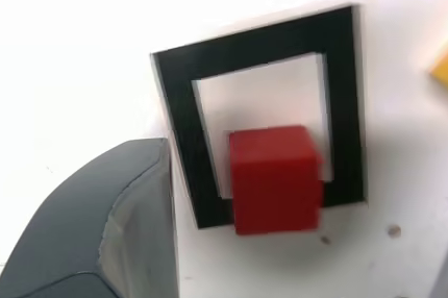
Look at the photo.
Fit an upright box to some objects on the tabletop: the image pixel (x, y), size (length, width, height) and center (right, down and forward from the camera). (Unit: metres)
red cube: [277, 185], [0.043, 0.041, 0.037], [0.024, 0.014, 0.211] m

